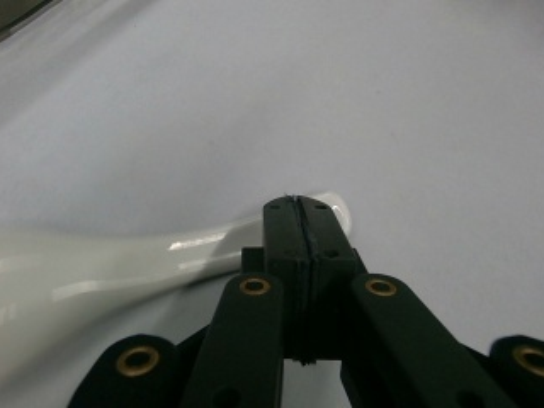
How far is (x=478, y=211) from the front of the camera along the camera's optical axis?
5.25 inches

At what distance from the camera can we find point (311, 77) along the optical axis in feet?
0.493

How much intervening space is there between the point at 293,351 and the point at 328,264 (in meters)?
0.019

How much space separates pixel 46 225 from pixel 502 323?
143mm

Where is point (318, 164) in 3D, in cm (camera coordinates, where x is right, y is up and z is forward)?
(1.7, 1.4, 13.2)

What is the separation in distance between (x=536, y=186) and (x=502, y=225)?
2.6cm

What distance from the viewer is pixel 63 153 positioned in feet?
0.393

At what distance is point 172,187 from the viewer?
0.120 meters

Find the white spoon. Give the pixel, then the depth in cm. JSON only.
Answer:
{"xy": [72, 272], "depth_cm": 8.3}

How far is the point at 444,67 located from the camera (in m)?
0.164

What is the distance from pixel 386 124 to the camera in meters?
0.145

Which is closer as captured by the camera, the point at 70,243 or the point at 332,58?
the point at 70,243

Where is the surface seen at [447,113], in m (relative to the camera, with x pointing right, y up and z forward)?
(0.072, 0.037, 0.152)

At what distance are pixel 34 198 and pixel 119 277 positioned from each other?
0.051 m

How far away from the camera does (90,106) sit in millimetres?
129

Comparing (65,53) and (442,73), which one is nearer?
(65,53)

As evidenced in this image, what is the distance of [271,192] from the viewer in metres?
0.125

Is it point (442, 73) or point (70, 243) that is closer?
point (70, 243)
